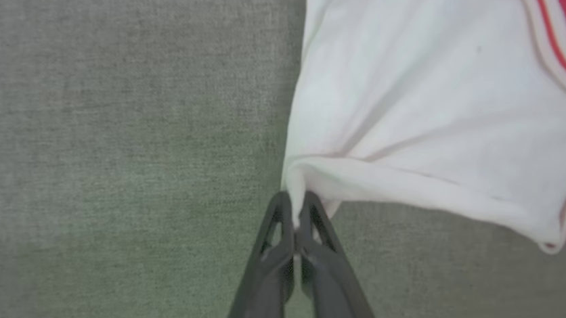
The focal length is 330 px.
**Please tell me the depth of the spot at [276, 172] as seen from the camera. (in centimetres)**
roughly 12.9 centimetres

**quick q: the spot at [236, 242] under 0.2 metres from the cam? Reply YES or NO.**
YES

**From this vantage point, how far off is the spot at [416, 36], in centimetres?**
roughly 12.2 centimetres

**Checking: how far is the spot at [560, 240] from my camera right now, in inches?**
roughly 5.1 inches

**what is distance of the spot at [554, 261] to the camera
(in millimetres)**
roughly 136 millimetres

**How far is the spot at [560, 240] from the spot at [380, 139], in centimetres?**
roughly 8.8 centimetres

